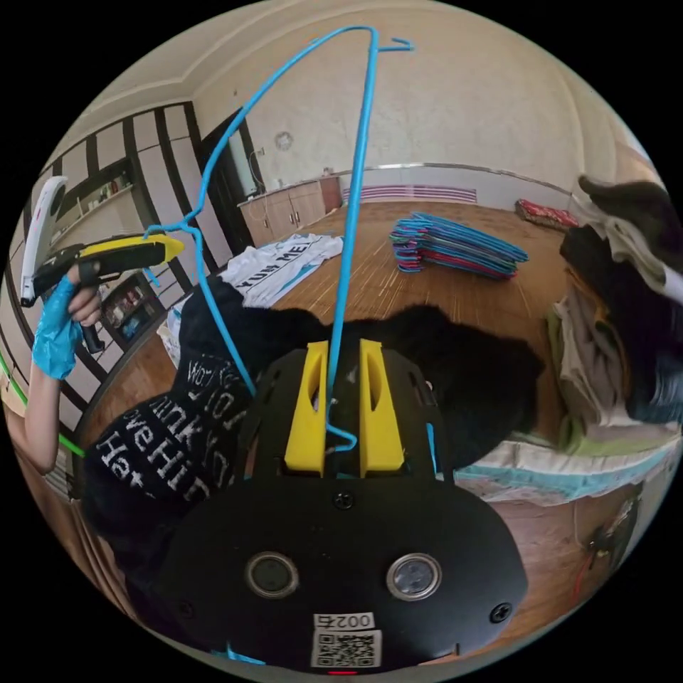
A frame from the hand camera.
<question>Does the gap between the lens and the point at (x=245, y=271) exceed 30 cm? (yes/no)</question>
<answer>Yes.</answer>
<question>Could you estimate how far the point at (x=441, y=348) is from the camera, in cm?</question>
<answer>24.5 cm.</answer>
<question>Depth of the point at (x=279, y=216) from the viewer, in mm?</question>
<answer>1958 mm.</answer>
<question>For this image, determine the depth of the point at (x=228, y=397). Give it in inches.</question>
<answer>9.4 in.</answer>
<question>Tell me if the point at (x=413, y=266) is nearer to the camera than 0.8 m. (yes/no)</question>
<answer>Yes.</answer>
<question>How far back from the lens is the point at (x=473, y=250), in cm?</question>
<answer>43.1 cm.</answer>
